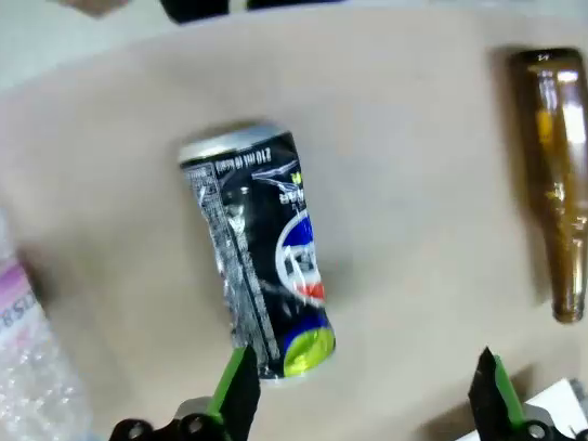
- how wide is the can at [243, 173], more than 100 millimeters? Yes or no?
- no
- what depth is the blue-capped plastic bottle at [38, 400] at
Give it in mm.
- I'd say 156 millimeters.
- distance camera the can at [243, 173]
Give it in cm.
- About 14.9 centimeters from the camera.
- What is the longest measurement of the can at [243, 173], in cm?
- It's about 11.2 centimeters long.
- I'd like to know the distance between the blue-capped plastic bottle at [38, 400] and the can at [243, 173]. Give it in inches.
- Around 6.3 inches, point to point.
